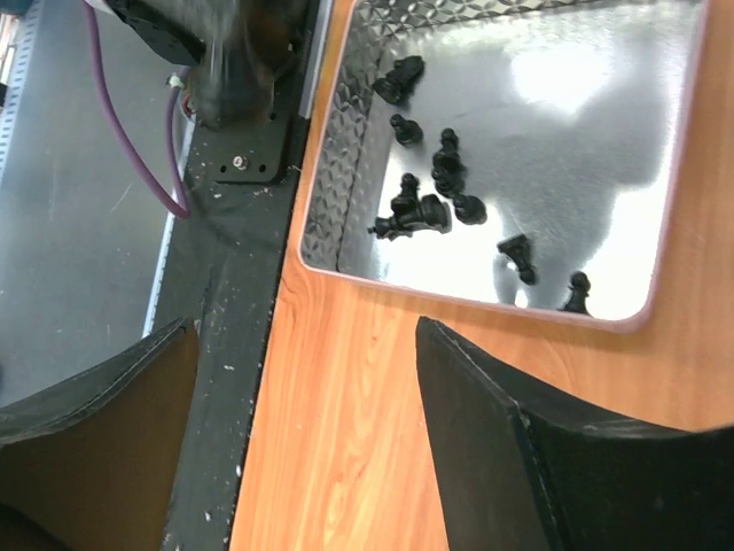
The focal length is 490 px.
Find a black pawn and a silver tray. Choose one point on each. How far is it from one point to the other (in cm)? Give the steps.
Black pawn: pixel (579, 289), depth: about 23.2 cm
Silver tray: pixel (559, 79), depth: about 26.4 cm
Offset in the image plane: about 11.2 cm
Depth offset = 26.4 - 23.2 = 3.2 cm
Straight-line distance = sqrt(offset in the image plane^2 + depth offset^2) = sqrt(11.2^2 + 3.2^2) = 11.6 cm
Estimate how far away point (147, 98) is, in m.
0.469
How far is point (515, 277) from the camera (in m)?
0.261
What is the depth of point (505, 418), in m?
0.079
